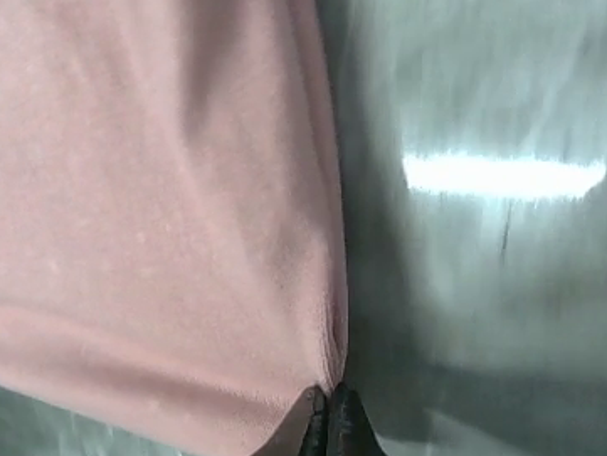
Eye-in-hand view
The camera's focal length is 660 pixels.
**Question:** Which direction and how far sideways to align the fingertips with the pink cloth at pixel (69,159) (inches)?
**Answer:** Centering the tool tip on the pink cloth at pixel (69,159) calls for a sideways translation of 2.9 inches left.

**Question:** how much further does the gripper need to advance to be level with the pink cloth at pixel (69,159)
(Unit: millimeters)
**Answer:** Along where the gripper points, the separation between its tips and the pink cloth at pixel (69,159) is 69 millimeters.

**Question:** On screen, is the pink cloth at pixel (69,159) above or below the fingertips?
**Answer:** The pink cloth at pixel (69,159) appears above the fingertips in the picture.

